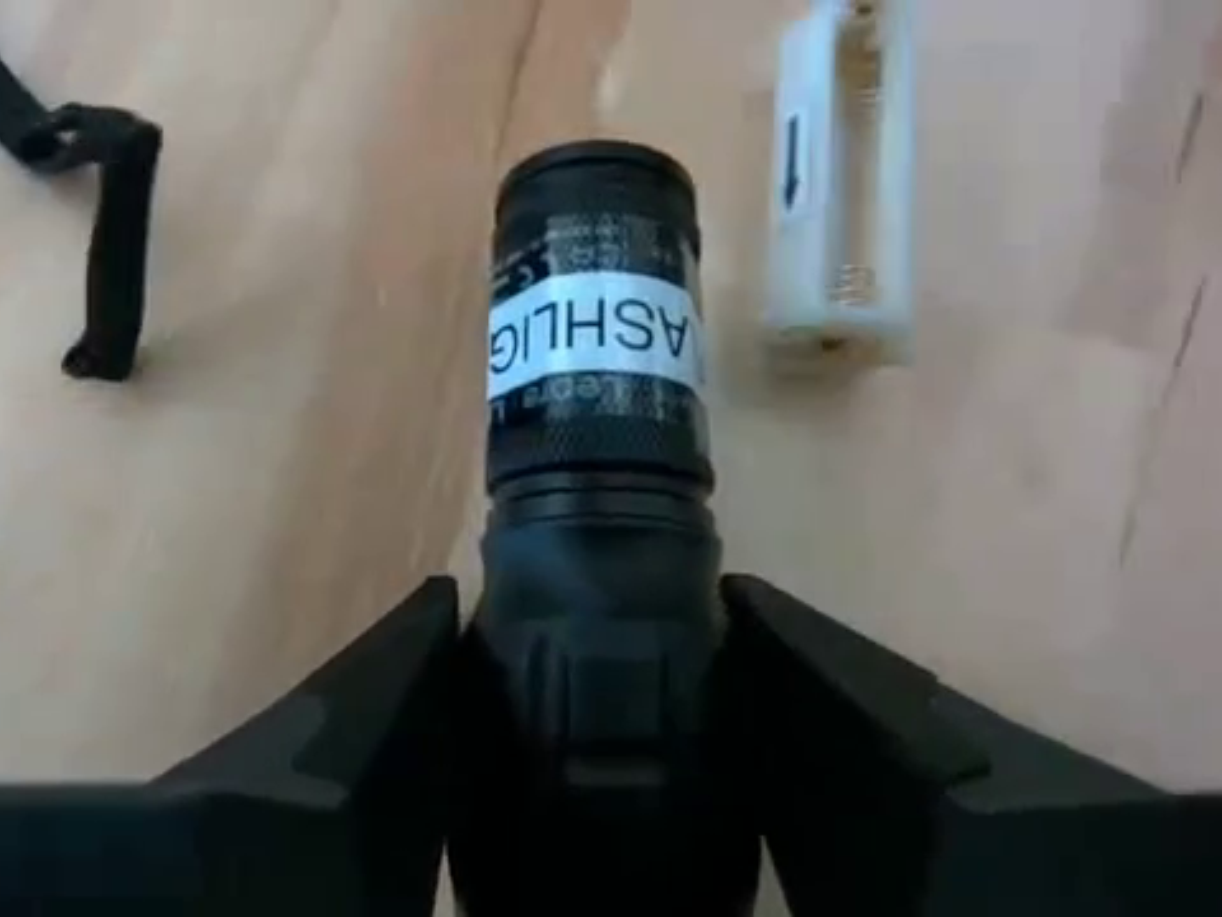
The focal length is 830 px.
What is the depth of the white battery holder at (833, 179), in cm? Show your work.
Physical span: about 1.9 cm
Edge pixels: (777, 174), (909, 181)
Span in pixels = sqrt((909 - 777)^2 + (181 - 174)^2) = 132 px
Depth = focal length * physical span / span in pixels = 830 * 1.9 / 132 = 11.9 cm
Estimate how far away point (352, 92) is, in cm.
14.0
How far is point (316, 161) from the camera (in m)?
0.136
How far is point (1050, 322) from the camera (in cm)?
13.1
